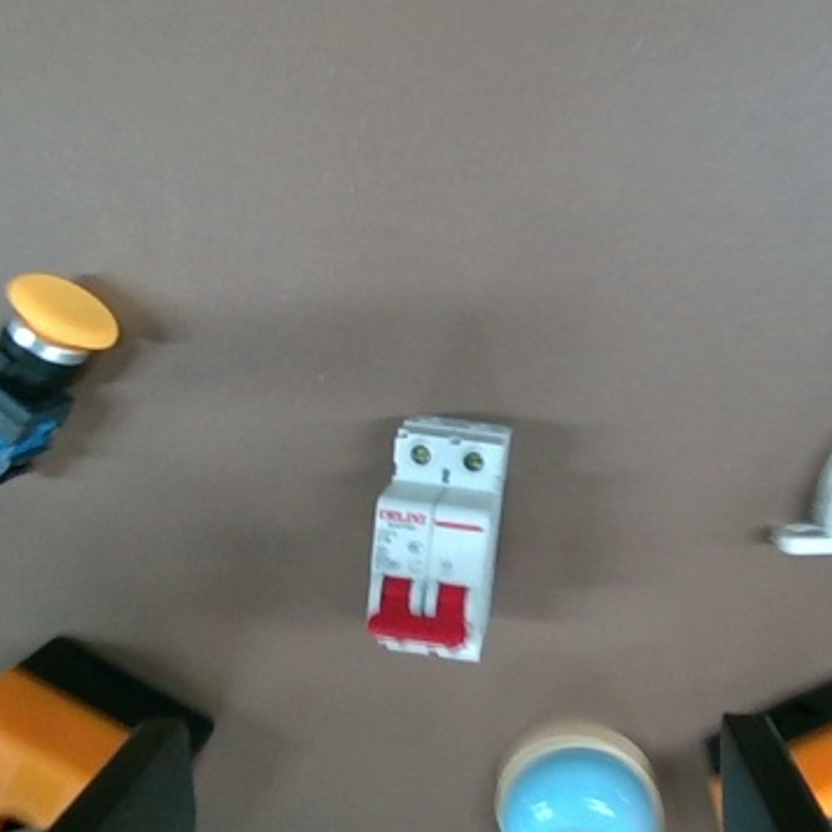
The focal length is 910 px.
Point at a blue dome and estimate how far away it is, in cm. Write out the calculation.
Position in the image: (581, 809)
Edges: (495, 815), (663, 815)
Apparent size = 663 - 495 = 168 px
Physical size ≈ 6.3 cm
Distance = focal length · physical size / apparent size = 910 · 6.3 / 168 = 34.1 cm
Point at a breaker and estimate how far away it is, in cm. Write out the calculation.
Position in the image: (443, 534)
Edges: (422, 654), (448, 421)
Apparent size = √((448 - 422)² + (654 - 421)²) = 234 px
Physical size ≈ 7.8 cm
Distance = focal length · physical size / apparent size = 910 · 7.8 / 234 = 30.3 cm
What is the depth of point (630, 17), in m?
0.311
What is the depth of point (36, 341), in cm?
32.0
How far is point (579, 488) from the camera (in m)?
0.342
